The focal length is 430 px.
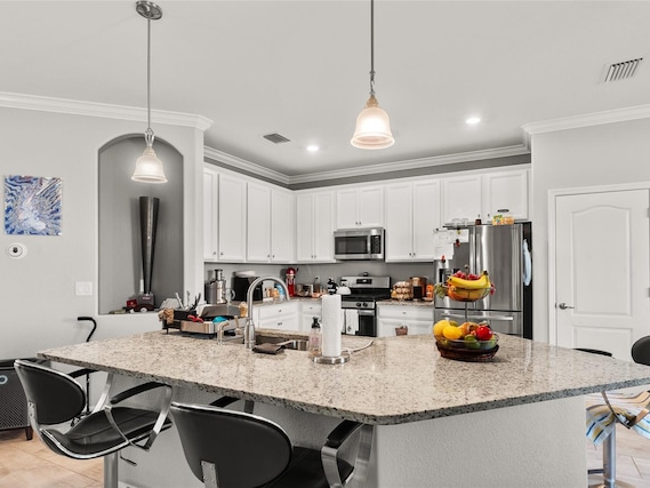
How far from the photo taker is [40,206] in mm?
3473

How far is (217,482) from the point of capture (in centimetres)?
124

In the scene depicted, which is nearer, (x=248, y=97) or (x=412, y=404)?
(x=412, y=404)

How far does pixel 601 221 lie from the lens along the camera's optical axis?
373 centimetres

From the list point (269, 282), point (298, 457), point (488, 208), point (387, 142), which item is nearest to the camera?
point (298, 457)

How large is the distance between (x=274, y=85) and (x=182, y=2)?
1.03 metres

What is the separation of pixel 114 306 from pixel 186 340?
1.79 metres

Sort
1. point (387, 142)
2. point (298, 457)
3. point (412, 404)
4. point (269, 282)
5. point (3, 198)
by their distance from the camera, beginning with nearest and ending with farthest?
point (412, 404), point (298, 457), point (387, 142), point (3, 198), point (269, 282)

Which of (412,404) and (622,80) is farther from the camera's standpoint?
(622,80)

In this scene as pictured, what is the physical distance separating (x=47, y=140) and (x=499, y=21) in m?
3.43

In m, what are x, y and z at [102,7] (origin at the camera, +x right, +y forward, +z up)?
(-1.18, 2.32, 1.26)

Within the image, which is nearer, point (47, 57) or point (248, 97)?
point (47, 57)

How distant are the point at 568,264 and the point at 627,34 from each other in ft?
6.60

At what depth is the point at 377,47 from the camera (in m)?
2.65

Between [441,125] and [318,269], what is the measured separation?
9.22 feet

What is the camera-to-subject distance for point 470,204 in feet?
15.8

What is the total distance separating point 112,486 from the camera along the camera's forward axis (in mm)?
2040

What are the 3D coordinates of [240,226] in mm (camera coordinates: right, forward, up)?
(-964, 4952, 196)

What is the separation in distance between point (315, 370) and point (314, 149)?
3595mm

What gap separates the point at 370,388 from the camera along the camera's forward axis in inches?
54.5

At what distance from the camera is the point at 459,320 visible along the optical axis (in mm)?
4430

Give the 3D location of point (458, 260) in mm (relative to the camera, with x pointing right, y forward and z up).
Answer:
(1392, 4442, -167)

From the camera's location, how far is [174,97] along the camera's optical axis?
3454 mm
